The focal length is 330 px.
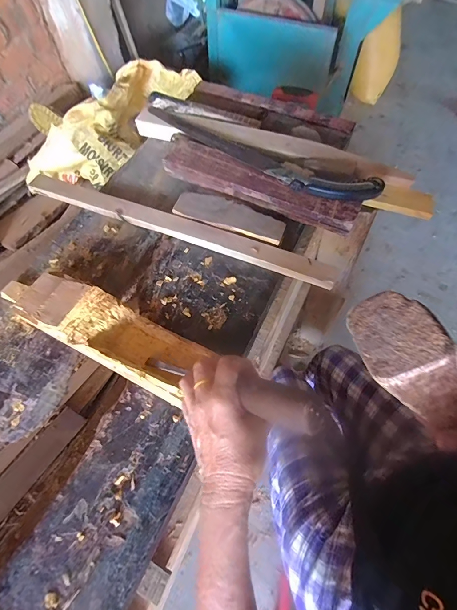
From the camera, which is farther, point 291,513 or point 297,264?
point 297,264

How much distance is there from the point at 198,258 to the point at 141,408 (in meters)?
0.259

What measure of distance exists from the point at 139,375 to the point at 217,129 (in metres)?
0.513

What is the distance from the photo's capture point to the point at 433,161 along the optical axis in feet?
5.802

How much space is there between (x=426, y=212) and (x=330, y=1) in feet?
4.888

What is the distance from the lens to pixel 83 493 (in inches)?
15.49

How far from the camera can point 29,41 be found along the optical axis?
131.7 centimetres

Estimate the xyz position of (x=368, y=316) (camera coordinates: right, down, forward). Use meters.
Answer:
(0.075, 0.006, 0.175)

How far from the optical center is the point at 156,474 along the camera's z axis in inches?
15.85

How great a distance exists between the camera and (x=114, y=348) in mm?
462

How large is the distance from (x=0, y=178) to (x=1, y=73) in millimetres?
437

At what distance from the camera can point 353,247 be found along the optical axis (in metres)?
0.756

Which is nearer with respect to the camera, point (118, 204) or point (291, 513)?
point (291, 513)

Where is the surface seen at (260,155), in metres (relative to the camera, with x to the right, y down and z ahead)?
(0.061, -0.284, 0.618)

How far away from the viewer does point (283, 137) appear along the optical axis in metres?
0.644

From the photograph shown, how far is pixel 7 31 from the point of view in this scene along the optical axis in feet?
4.042

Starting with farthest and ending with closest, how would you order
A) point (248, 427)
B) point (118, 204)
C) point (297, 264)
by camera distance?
point (118, 204), point (297, 264), point (248, 427)

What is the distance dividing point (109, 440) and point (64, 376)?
127 millimetres

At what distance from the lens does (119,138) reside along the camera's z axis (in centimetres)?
119.3

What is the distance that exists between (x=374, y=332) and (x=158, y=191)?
1.838 feet

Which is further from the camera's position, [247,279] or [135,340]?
[247,279]

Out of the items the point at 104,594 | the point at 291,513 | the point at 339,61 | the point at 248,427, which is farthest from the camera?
the point at 339,61

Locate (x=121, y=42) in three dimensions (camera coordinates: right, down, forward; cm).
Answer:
(-48.4, -118.5, 147.5)
